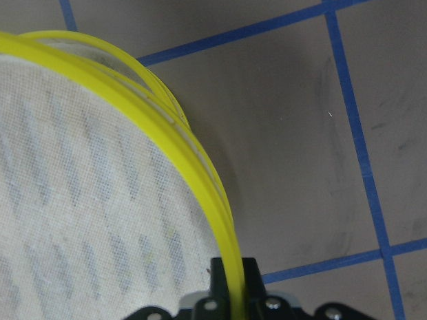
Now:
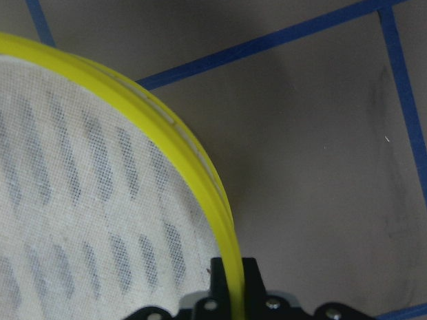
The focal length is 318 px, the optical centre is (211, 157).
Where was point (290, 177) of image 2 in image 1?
[253, 141]
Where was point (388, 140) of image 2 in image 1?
[330, 114]
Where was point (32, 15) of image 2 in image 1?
[60, 3]
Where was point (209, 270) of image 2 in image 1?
moved
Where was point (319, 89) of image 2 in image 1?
[278, 72]
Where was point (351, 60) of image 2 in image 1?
[303, 51]
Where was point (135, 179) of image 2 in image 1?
moved
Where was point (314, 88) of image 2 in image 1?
[274, 71]
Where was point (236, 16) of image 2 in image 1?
[216, 13]
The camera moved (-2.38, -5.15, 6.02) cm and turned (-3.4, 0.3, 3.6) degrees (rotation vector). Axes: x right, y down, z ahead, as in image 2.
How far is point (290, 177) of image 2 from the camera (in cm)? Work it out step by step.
In image 1: (253, 141)
Lens distortion: small
Without the rotation = (253, 141) rotated by (3.4, -0.3, -3.6) degrees = (250, 119)
Parallax in y = 119 - 177 = -58 px
Pixels from centre = 119 - 157 = -38 px
Depth = (focal length * move down - pixels from centre * move ahead) / parallax = (318 * (-5.15) - (-38) * 6.02) / (-58) = (-1637.7 - (-228.76)) / (-58) = -1408.94 / (-58) = 24.3 cm
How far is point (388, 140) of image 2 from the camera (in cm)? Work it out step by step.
In image 1: (330, 114)
Lens distortion: small
Without the rotation = (330, 114) rotated by (3.4, -0.3, -3.6) degrees = (326, 87)
Parallax in x = 326 - 388 = -62 px
Pixels from centre = 326 - 211 = 115 px
Depth = (focal length * move right - pixels from centre * move ahead) / parallax = (318 * (-2.38) - 115 * 6.02) / (-62) = (-756.84 - 692.3) / (-62) = -1449.14 / (-62) = 23.4 cm
